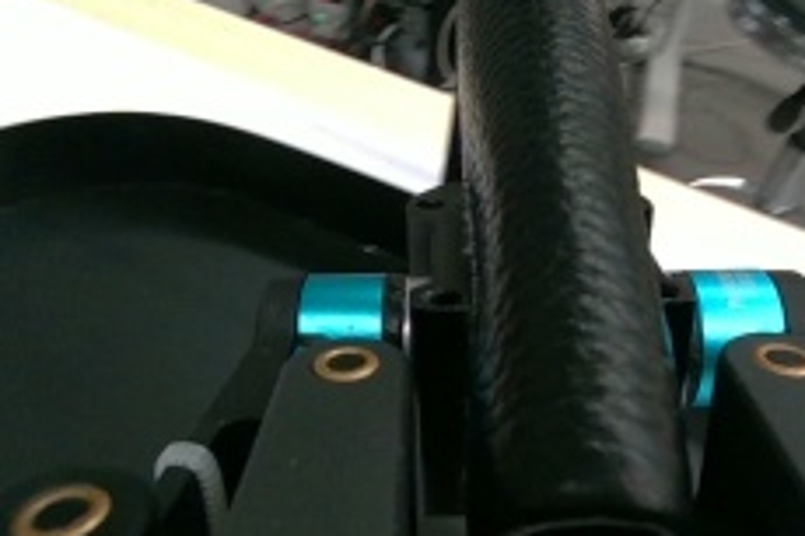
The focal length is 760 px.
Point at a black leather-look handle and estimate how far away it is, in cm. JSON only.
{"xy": [579, 478], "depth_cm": 6.5}
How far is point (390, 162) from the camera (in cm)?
31.0
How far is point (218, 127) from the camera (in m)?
0.25
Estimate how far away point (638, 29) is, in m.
1.82
